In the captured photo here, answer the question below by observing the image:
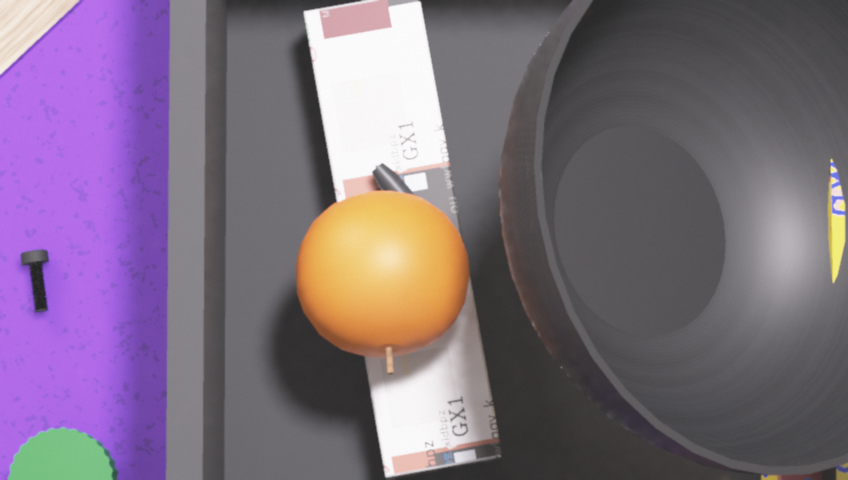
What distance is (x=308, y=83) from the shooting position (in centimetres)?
118.5

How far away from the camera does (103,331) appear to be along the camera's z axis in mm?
1177

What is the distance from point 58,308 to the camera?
117.8 centimetres

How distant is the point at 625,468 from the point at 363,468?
0.11m

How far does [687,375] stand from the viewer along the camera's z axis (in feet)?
3.50

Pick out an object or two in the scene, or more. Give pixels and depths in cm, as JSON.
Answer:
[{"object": "bolt", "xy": [37, 276], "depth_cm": 117.1}]

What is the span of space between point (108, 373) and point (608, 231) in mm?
233

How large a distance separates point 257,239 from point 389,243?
0.392 feet

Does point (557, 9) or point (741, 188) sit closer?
point (741, 188)

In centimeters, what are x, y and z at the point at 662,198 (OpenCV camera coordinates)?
(8.9, -1.6, 108.0)

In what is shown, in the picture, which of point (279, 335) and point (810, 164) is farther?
point (279, 335)

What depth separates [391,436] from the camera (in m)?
1.13

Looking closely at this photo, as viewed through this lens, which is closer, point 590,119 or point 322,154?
point 590,119

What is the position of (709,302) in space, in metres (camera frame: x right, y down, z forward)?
(0.108, 0.024, 1.084)

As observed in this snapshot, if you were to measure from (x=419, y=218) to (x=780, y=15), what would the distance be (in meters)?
0.15

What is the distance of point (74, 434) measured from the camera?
1.15 metres

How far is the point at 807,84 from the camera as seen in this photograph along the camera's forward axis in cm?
108.8

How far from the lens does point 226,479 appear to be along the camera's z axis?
3.829 feet
